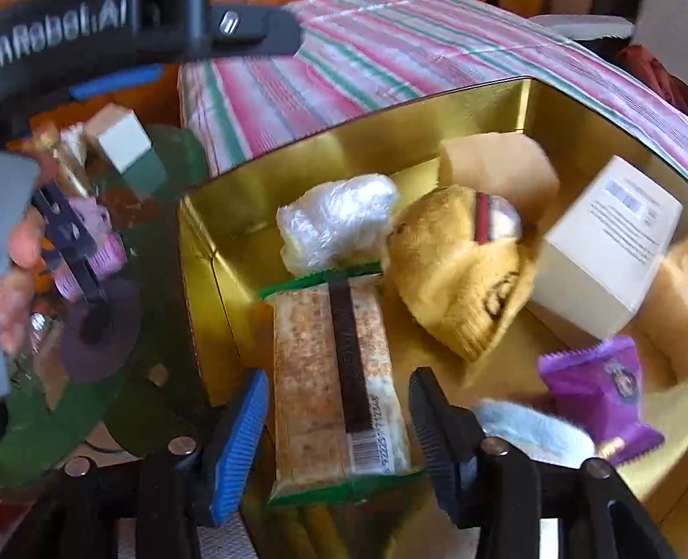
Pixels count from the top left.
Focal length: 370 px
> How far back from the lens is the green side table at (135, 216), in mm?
Depth: 295 mm.
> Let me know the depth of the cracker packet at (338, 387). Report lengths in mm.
137 mm, roughly.
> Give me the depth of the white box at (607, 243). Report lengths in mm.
Its depth is about 130 mm.
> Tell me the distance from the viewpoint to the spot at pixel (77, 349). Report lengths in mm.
About 219 mm.
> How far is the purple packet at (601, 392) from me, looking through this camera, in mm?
I'd say 113 mm.
